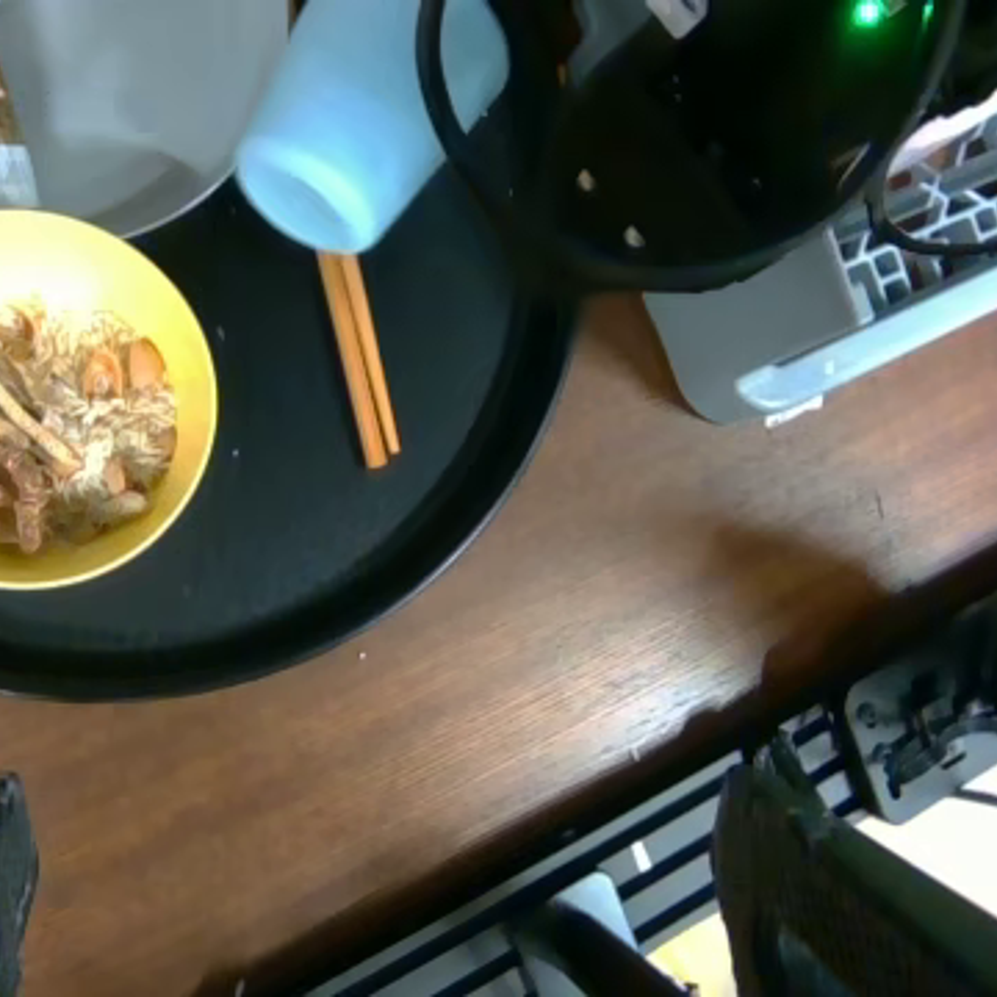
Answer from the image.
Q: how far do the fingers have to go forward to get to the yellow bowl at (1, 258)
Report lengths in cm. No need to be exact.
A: 24 centimeters
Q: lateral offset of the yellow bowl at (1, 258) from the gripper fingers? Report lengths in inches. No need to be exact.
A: left by 5 inches
